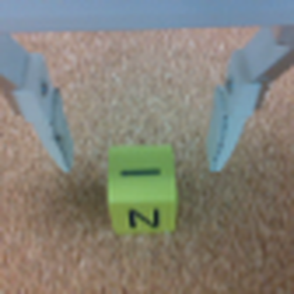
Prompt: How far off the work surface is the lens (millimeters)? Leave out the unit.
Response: 190

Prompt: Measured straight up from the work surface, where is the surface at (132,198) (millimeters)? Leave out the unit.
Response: 34

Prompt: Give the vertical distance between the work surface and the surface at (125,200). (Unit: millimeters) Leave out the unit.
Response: 34

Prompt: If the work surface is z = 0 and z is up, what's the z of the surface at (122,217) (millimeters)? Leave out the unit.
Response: 19

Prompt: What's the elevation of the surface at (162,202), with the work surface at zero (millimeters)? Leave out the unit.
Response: 32

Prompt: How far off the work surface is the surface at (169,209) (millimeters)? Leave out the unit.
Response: 26

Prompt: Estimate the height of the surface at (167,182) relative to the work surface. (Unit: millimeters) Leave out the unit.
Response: 35

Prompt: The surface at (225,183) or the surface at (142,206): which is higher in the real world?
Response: surface at (142,206)

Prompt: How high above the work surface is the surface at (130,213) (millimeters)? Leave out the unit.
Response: 24

